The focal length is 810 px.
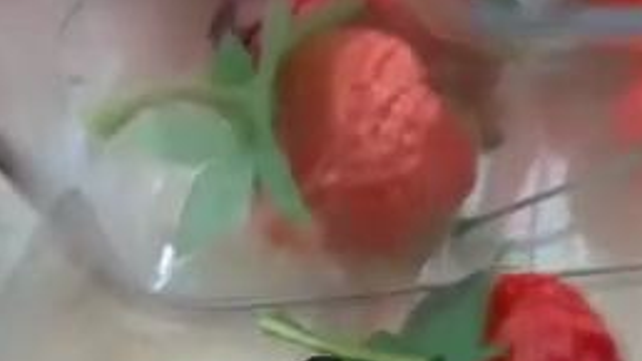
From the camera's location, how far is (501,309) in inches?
3.92

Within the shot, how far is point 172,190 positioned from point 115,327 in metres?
0.02

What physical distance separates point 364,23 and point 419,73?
1.3cm

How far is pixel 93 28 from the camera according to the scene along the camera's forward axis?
149mm

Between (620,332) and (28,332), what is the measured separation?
0.294 feet

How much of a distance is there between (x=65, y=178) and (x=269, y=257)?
0.123ft

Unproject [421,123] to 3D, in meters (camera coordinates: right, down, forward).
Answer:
(0.014, -0.007, 0.107)

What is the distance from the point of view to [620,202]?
0.446 feet

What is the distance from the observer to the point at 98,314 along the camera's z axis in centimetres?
12.4

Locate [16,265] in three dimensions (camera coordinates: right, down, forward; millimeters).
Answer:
(-44, 13, 128)

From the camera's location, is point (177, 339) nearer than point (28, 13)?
Yes

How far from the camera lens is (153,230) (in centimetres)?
13.1

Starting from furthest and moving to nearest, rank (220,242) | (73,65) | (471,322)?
(73,65) > (220,242) > (471,322)

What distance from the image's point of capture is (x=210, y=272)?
0.417 ft

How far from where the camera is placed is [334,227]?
10.9 cm

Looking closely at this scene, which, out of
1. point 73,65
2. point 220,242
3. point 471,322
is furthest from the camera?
point 73,65

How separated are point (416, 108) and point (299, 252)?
1.03 inches

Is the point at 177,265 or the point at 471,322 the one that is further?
the point at 177,265

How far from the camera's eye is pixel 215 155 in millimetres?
117

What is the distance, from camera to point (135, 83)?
0.471ft

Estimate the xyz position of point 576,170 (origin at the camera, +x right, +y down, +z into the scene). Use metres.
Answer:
(0.044, -0.002, 0.135)
